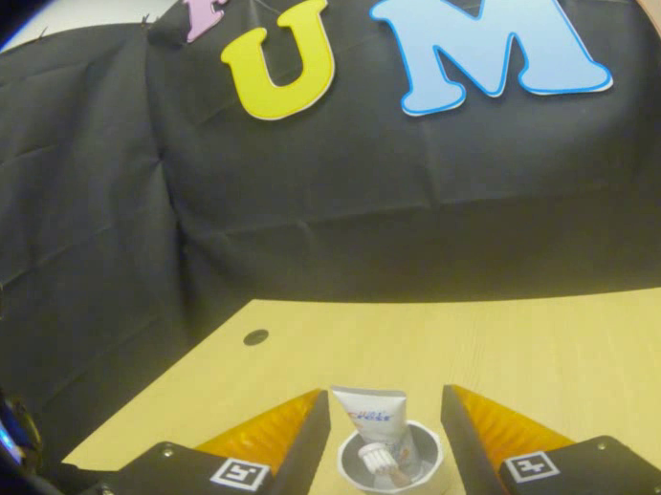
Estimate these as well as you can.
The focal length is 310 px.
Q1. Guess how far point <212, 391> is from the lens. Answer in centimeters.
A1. About 42.2 centimeters.

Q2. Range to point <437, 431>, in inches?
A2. Around 10.3 inches.

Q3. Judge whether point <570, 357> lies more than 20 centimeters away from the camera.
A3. Yes.

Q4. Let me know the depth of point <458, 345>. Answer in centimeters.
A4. Maybe 40.1 centimeters.

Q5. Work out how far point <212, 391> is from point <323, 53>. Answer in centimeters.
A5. They're about 74.0 centimeters apart.

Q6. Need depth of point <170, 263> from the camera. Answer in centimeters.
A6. It's about 95.0 centimeters away.

